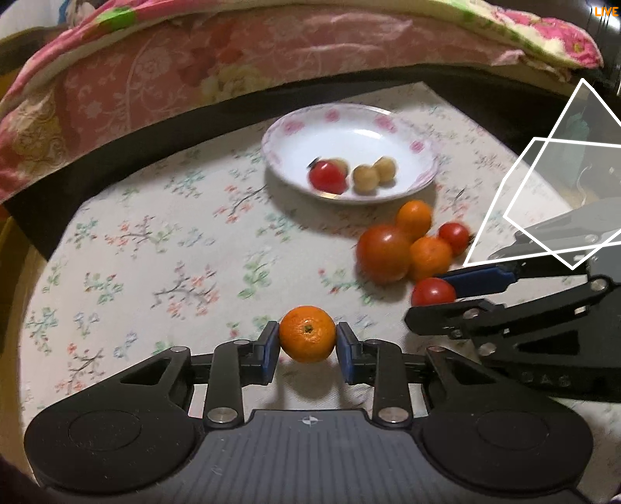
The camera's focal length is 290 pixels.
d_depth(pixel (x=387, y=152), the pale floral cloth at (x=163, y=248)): 7 centimetres.
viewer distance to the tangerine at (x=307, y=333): 14 centimetres.
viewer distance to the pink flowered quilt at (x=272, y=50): 27 centimetres.
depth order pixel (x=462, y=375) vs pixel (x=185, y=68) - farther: Pixel (x=185, y=68).
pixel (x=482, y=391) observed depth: 6 centimetres.
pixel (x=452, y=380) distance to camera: 7 centimetres.
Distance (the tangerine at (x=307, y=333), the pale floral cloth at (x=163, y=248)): 17 centimetres.
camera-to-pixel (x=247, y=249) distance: 24 centimetres.
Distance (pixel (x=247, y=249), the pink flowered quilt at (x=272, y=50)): 24 centimetres.
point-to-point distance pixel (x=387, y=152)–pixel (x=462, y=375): 28 centimetres.
